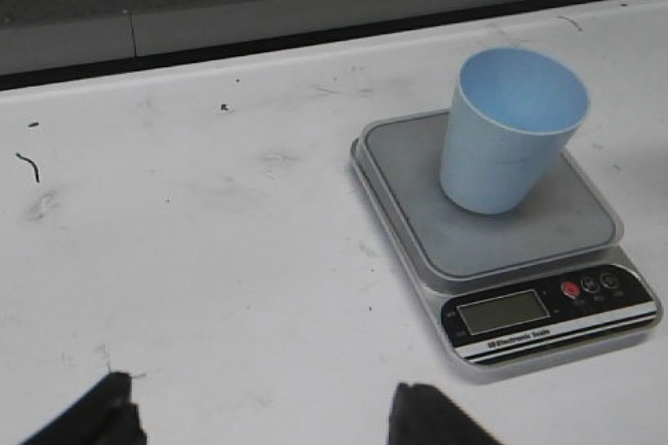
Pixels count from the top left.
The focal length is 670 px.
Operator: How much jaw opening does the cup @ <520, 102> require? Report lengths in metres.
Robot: About 0.065 metres across.
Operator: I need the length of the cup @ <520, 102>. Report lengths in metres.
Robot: close to 0.100 metres
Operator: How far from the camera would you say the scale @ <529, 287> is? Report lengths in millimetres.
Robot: Its depth is about 427 millimetres.
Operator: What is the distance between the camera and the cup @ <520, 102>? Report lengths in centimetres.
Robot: Roughly 42.6 centimetres.
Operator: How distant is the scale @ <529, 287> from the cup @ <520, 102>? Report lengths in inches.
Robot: I'd say 4.6 inches.
